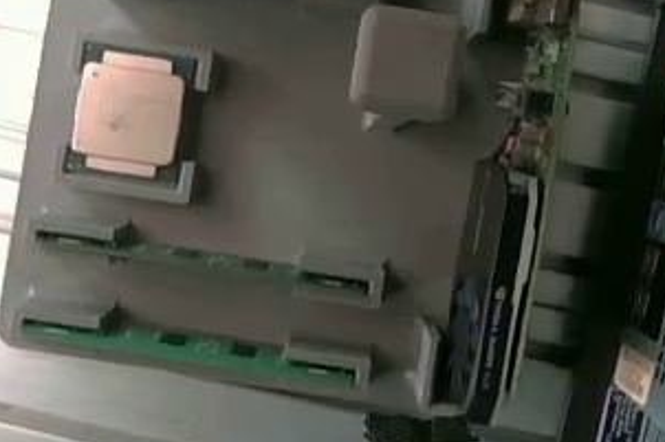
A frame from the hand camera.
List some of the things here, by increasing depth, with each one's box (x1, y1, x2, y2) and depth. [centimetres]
- gray plastic block: [350, 4, 462, 125], 23.5 cm
- green RAM stick: [22, 321, 361, 387], 34.8 cm
- green RAM stick: [35, 229, 372, 299], 35.0 cm

